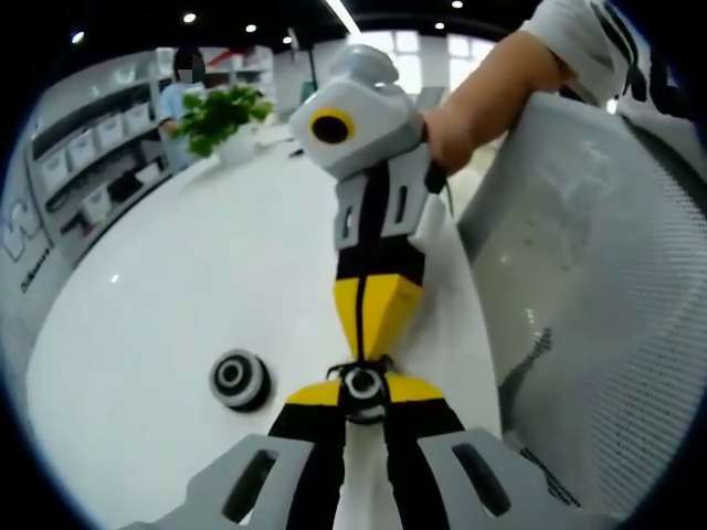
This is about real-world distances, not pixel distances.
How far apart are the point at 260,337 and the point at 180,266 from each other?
7.73 inches

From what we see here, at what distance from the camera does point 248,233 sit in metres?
0.292

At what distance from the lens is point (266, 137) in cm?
100.1

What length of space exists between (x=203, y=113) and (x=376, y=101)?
2.417 feet

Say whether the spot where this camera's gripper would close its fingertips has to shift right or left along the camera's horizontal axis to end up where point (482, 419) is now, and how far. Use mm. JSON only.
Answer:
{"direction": "right", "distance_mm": 72}

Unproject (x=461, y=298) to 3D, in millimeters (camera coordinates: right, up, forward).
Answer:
(84, -23, 181)

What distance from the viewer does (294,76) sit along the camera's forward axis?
10.853 ft

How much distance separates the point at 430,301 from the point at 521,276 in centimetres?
9.6

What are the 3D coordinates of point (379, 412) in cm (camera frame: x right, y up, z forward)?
(1.1, -7.6, 11.0)

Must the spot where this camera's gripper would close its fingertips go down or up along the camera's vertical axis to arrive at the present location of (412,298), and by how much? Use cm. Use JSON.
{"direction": "up", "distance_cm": 4.3}

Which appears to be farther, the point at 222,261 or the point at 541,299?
the point at 222,261

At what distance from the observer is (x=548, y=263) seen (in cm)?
15.6

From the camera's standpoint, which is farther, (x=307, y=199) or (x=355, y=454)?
(x=307, y=199)

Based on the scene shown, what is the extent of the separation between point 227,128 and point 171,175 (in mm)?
1997

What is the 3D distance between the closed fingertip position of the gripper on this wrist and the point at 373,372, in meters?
0.010

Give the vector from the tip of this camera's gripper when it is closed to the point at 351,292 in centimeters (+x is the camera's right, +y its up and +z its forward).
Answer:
(-0.8, 4.6, 2.2)

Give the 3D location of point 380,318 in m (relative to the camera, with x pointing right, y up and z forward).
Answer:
(0.011, -0.025, 0.122)

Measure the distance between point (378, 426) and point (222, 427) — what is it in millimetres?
106

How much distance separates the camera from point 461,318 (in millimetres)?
167

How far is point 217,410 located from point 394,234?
0.556ft

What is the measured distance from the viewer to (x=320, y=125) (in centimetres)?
10.8

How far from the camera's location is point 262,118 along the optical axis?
62.0 centimetres

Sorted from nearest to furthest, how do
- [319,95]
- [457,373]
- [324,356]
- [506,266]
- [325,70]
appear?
[319,95], [457,373], [324,356], [506,266], [325,70]

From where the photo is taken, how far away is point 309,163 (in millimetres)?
493

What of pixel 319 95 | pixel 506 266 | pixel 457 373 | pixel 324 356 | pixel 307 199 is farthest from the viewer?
pixel 307 199

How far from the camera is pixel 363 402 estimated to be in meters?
0.113

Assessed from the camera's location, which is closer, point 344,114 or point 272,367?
point 344,114
